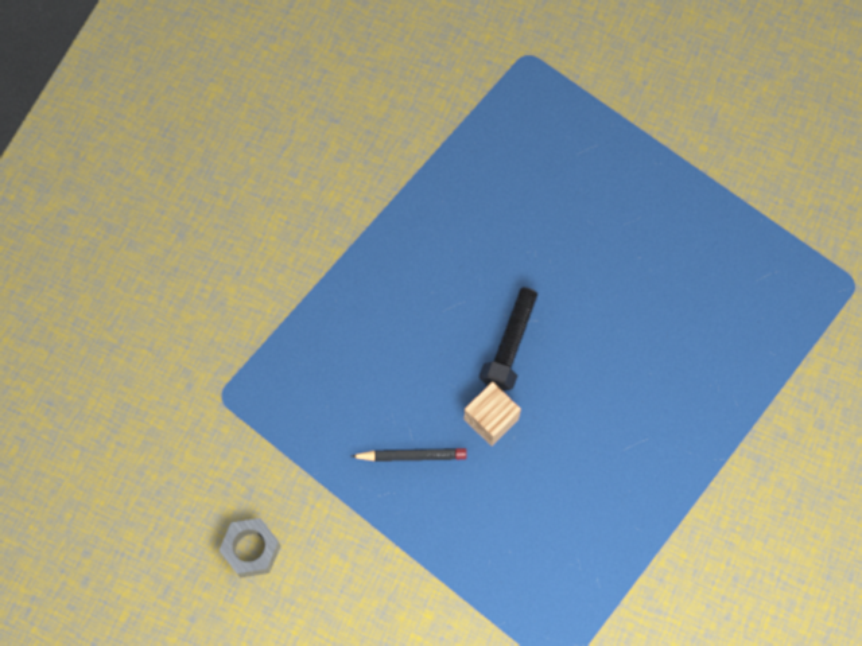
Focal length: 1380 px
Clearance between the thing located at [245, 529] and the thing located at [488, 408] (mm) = 171
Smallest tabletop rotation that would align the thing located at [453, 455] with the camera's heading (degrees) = 88
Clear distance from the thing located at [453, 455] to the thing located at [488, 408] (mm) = 16
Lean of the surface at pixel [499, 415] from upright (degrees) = 90
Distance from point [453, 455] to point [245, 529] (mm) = 167
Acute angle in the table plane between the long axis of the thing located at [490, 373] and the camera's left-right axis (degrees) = 70
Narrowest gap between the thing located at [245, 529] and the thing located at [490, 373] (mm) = 199
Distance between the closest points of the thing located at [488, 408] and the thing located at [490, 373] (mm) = 4
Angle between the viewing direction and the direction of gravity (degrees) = 20
